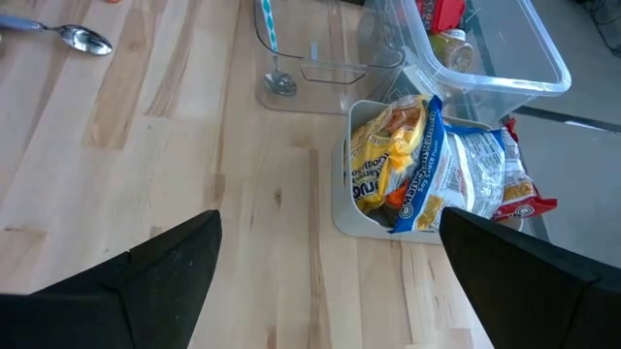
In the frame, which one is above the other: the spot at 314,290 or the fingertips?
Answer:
the fingertips
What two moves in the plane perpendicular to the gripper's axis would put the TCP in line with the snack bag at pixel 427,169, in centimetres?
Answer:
right by 9.9, down by 4.4
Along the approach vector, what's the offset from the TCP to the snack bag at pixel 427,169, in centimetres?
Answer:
18.0
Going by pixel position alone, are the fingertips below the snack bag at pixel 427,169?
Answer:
yes
